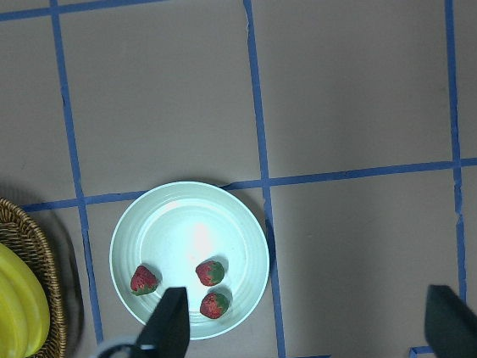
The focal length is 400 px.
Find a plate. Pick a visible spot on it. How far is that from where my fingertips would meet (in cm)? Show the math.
Where the fingertips would meet: pixel (306, 298), depth: about 15.9 cm
Plate: pixel (182, 224), depth: about 50.1 cm
Ahead = object depth - fingertip depth = 50.1 - 15.9 = 34.2 cm
Right of the fingertips: about -13.2 cm
Down from the fingertips: about -1.0 cm
Distance = sqrt(ahead^2 + right^2 + down^2) = sqrt(34.2^2 + (-13.2)^2 + (-1.0)^2) = 36.7 cm
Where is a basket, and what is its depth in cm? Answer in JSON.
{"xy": [43, 255], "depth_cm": 48.7}
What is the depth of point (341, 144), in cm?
49.1
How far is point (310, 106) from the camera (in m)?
0.488
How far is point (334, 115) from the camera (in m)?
0.488
